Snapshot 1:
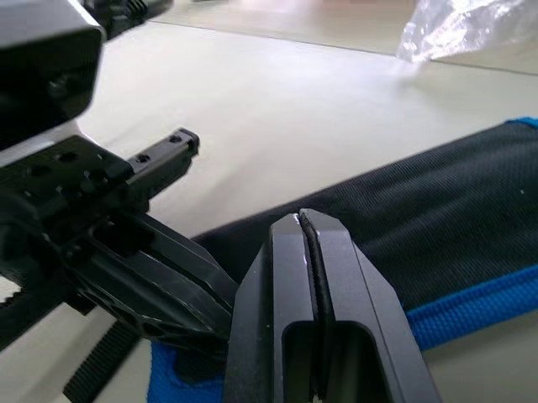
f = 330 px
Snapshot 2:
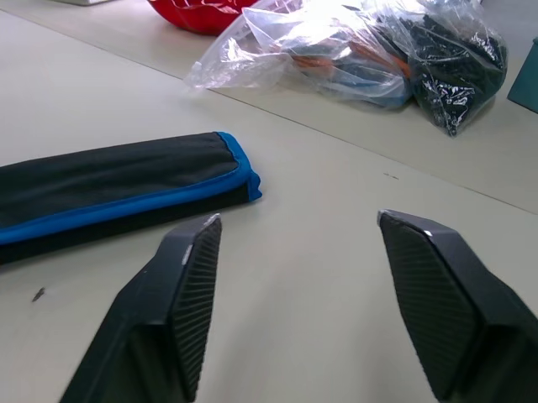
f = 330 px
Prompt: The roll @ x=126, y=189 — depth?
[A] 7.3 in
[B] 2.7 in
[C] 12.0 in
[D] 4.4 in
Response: [A] 7.3 in

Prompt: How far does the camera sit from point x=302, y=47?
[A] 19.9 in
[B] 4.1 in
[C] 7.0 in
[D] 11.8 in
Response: [D] 11.8 in

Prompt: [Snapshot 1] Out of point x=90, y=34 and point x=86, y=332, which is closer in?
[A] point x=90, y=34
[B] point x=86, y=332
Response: [A] point x=90, y=34

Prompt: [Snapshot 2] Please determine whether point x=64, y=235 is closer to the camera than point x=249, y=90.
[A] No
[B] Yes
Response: [B] Yes

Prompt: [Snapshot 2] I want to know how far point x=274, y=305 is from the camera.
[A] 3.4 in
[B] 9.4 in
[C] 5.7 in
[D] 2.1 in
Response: [C] 5.7 in

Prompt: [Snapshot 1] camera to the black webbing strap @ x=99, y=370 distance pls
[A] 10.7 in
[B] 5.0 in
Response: [B] 5.0 in

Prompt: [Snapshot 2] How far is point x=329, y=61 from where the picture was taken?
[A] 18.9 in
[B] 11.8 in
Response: [B] 11.8 in

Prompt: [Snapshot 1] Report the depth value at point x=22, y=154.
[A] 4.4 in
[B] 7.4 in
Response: [A] 4.4 in

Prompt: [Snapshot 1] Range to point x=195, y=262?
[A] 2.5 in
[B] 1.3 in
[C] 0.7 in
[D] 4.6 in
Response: [D] 4.6 in

